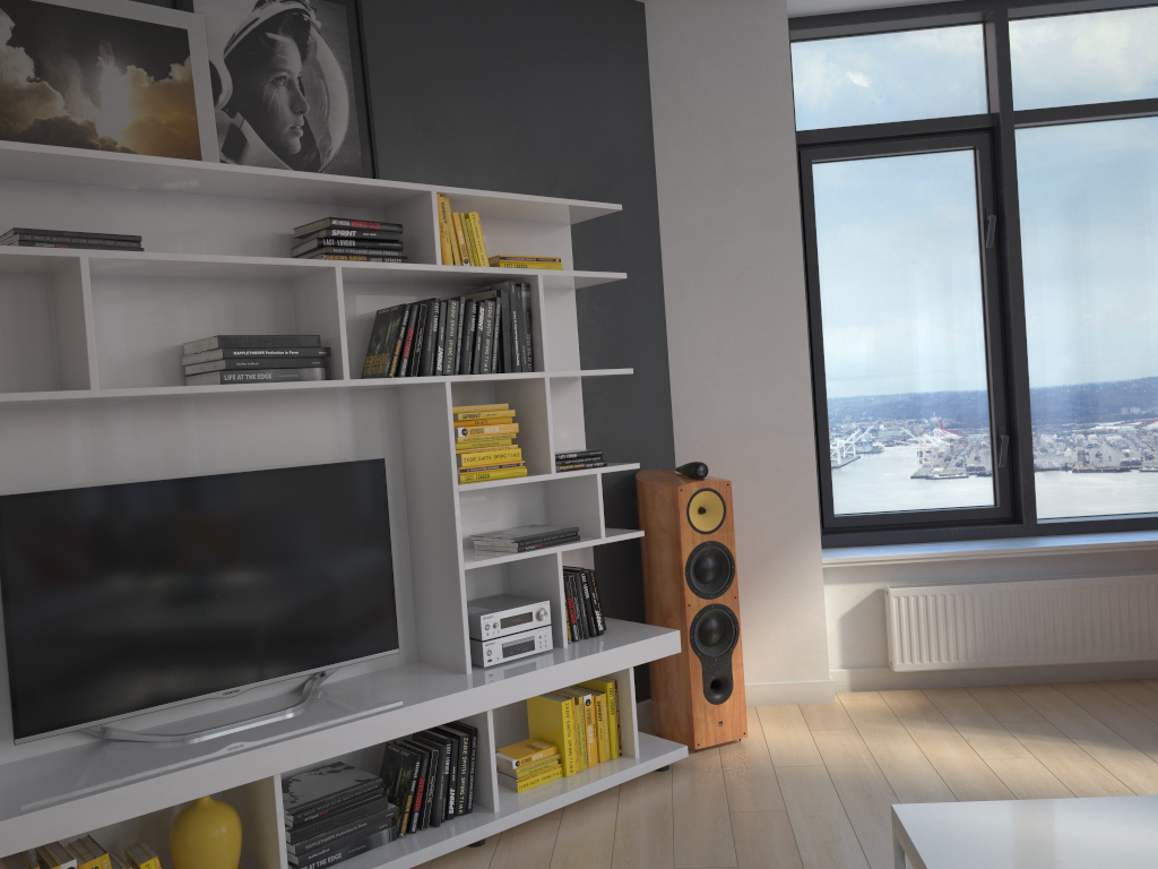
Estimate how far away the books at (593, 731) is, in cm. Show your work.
Edges: (581, 685), (600, 762)
Physical size ≈ 28.3 cm
Apparent size = sqrt((600 - 581)^2 + (762 - 685)^2) = 79 px
Focal length ≈ 1000 px
Depth = focal length * physical size / apparent size = 1000 * 28.3 / 79 = 358.2 cm
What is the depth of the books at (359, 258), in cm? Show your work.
Edges: (314, 256), (407, 259)
Physical size ≈ 29.1 cm
Apparent size = sqrt((407 - 314)^2 + (259 - 256)^2) = 93 px
Depth = focal length * physical size / apparent size = 1000 * 29.1 / 93 = 312.9 cm
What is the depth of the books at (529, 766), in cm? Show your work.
Edges: (497, 769), (560, 762)
Physical size ≈ 21.2 cm
Apparent size = sqrt((560 - 497)^2 + (769 - 762)^2) = 63 px
Depth = focal length * physical size / apparent size = 1000 * 21.2 / 63 = 336.5 cm
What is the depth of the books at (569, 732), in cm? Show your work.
Edges: (552, 691), (580, 769)
Physical size ≈ 28.7 cm
Apparent size = sqrt((580 - 552)^2 + (769 - 691)^2) = 83 px
Depth = focal length * physical size / apparent size = 1000 * 28.7 / 83 = 345.8 cm
